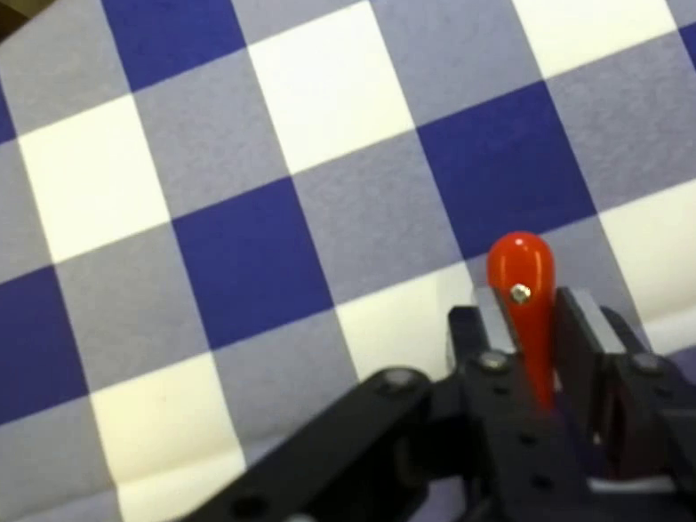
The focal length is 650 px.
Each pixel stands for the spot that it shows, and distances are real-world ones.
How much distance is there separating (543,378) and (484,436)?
2.65 inches

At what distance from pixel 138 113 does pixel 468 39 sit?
107 mm

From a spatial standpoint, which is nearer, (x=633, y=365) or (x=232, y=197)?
(x=633, y=365)

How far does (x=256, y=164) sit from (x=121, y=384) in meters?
0.080

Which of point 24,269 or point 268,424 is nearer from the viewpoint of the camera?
point 268,424

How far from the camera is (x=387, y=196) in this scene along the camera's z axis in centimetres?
19.6

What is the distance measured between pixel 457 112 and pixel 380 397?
109 mm

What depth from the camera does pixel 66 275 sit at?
0.217 m

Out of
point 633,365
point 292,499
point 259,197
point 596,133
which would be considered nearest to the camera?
point 292,499

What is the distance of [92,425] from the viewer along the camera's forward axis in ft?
0.690

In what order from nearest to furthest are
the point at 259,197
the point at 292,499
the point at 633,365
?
1. the point at 292,499
2. the point at 633,365
3. the point at 259,197

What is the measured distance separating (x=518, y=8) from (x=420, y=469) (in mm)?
141

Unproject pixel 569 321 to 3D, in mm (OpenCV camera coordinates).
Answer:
(52, 14, 148)

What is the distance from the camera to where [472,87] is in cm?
19.3

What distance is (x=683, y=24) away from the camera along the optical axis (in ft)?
0.596

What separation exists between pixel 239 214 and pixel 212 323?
34 millimetres

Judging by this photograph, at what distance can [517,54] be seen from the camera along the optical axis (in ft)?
0.628

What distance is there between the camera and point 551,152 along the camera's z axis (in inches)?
7.35

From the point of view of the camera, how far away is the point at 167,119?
21.4cm

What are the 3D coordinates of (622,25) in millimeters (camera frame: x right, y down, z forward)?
(81, -69, 185)

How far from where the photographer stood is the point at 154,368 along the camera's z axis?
0.208 meters

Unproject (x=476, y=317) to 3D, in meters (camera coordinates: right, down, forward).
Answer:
(0.031, 0.013, 0.153)
